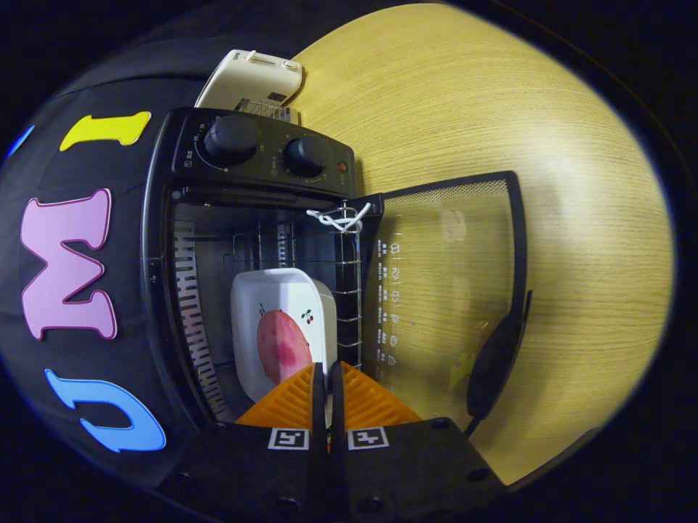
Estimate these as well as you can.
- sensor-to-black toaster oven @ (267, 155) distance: 5.8 inches
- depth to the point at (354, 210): 7.8 inches
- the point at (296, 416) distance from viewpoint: 3.1 inches
